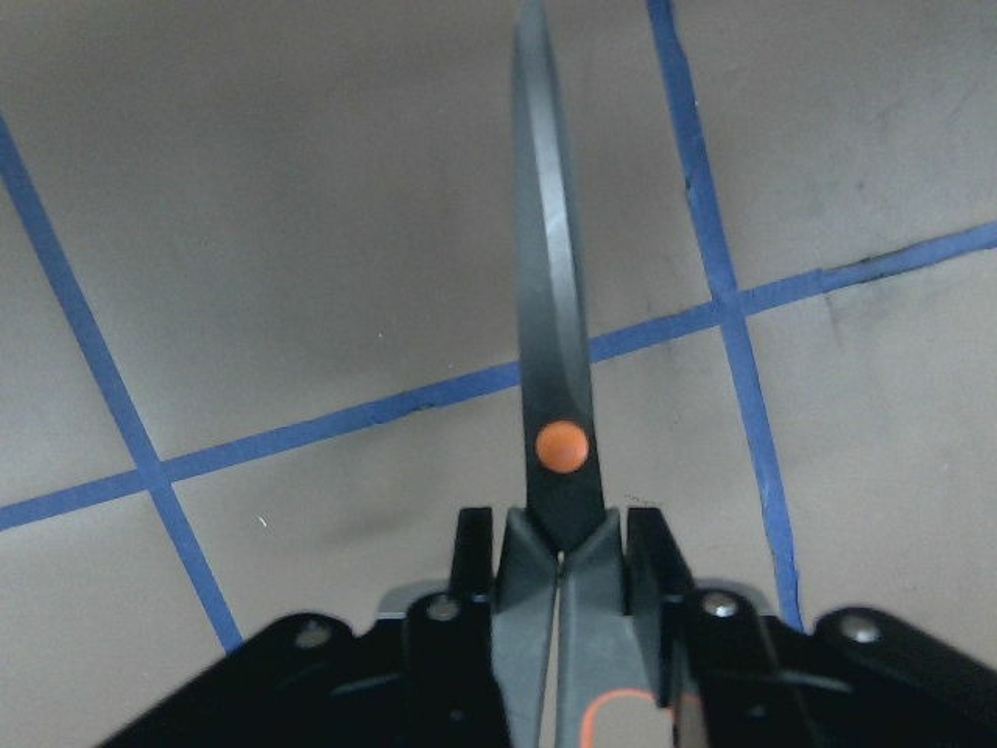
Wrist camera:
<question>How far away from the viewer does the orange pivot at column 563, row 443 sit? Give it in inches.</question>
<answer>Depth: 5.6 in.</answer>
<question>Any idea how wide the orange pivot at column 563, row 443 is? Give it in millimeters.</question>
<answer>Around 10 mm across.</answer>
